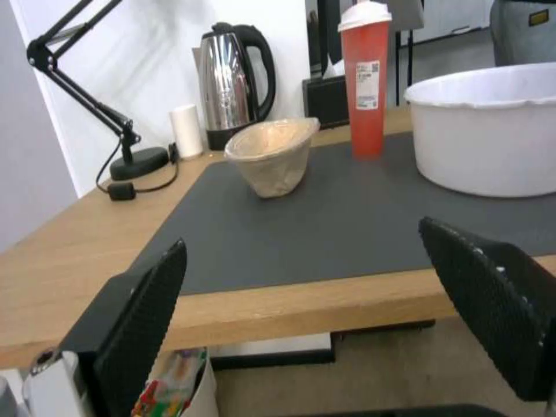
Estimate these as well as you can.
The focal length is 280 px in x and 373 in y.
> Let me know the depth of the point at 269,314. (in millimeters)
245 mm
> between the point at 45,312 and the point at 372,365 which is further from camera
the point at 372,365
> What is the distance between the camera and the point at 301,18? (in millimeters)
791 mm
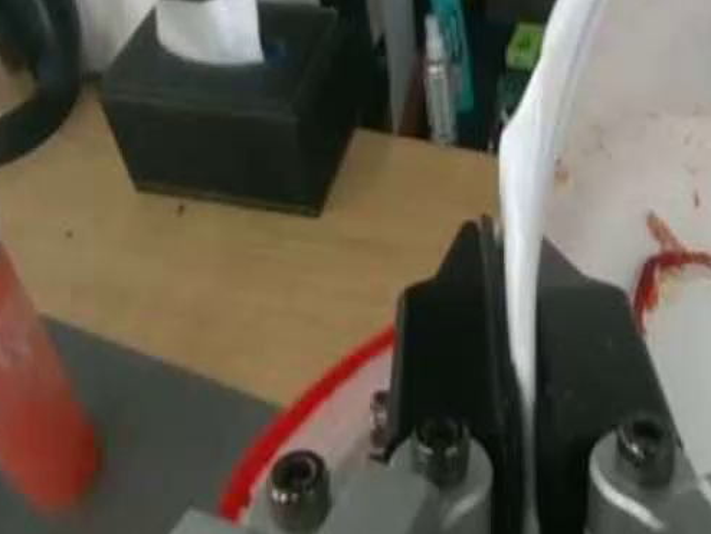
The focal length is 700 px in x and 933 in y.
> Let me know the depth of the point at 456,431. (in millimeters)
92 mm
> between the point at 459,177 and the point at 523,55 which is further from camera
the point at 523,55
> What is the distance between the camera and the point at 664,497? (in millimeters)
82 mm
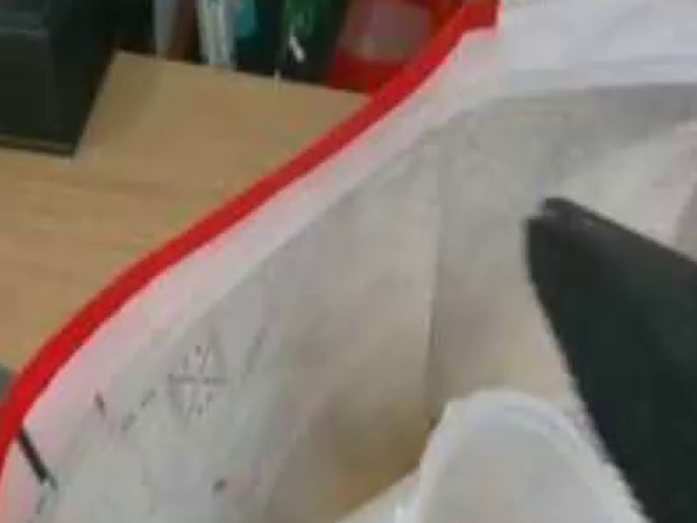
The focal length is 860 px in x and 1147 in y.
> Let me know the depth of the point at 99,371. (in millimeters)
194 mm
> between the point at 309,21 and the point at 167,72 which is further from camera
the point at 309,21
> What is the distance between the camera and the point at 186,211? (in millimeters)
606 mm
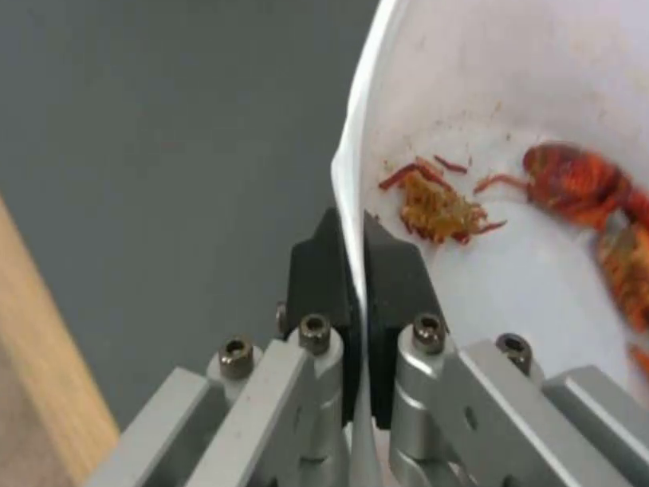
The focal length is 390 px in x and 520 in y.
> Let me know the depth of the point at 261,199. (in millimeters)
219 mm
> between the point at 233,24 and the point at 48,171 which is further from camera
the point at 233,24
> What is the distance between the camera and the point at 27,45? (in millimeters)
241 mm
